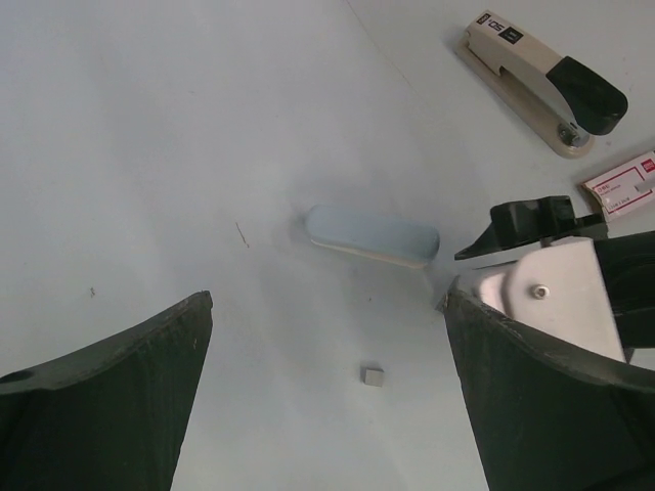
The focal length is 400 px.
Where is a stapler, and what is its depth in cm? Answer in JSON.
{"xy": [565, 101], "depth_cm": 33.5}
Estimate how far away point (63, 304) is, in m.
0.344
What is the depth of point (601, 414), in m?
0.068
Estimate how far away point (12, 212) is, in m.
0.357
